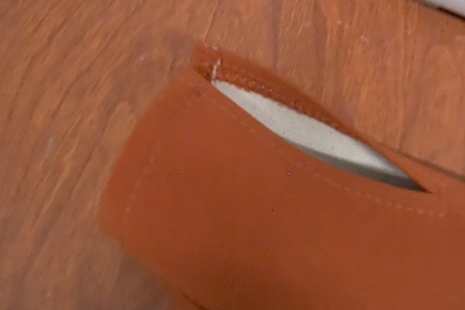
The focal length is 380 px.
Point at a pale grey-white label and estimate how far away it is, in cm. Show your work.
Position in the image: (305, 135)
Endpoints: (211, 81), (416, 191)
Apparent span = √((416 - 211)² + (191 - 81)²) = 233 px
True span ≈ 8.5 cm
Depth = focal length · true span / apparent span = 380 · 8.5 / 233 = 13.9 cm
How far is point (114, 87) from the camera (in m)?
0.139
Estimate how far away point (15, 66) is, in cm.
13.5
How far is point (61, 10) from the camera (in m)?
0.145
